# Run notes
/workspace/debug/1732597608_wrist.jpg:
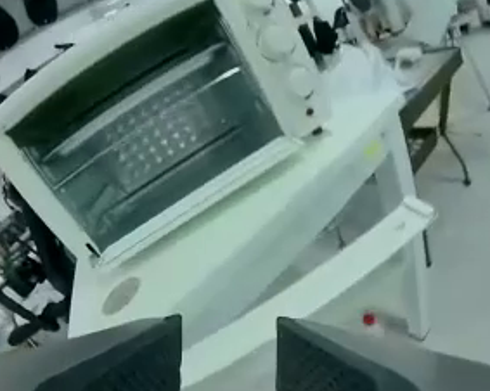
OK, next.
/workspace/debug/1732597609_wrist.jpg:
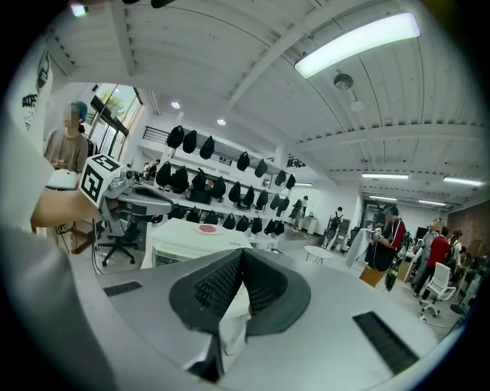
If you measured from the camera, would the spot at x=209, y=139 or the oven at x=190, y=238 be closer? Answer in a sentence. Of the spot at x=209, y=139 and the oven at x=190, y=238, the camera is closer to the oven at x=190, y=238.
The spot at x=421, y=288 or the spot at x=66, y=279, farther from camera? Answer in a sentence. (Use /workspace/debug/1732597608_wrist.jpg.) Seen from the camera, of the spot at x=421, y=288 and the spot at x=66, y=279 the further one is the spot at x=66, y=279.
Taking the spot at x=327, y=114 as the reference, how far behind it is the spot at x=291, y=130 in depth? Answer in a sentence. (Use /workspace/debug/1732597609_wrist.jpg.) The additional distance from the camera to the spot at x=291, y=130, beyond the spot at x=327, y=114, is 0.816 m.
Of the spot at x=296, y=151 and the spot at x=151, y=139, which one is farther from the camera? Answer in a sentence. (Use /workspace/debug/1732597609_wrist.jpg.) Ranking the spot at x=151, y=139 and the spot at x=296, y=151 by depth, the farther comes out as the spot at x=151, y=139.
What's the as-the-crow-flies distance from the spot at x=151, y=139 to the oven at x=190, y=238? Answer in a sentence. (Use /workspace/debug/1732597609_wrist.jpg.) In the real scene, the spot at x=151, y=139 and the oven at x=190, y=238 are separated by 8.659 m, point to point.
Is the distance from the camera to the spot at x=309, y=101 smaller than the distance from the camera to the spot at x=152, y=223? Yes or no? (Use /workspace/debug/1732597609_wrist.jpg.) No.
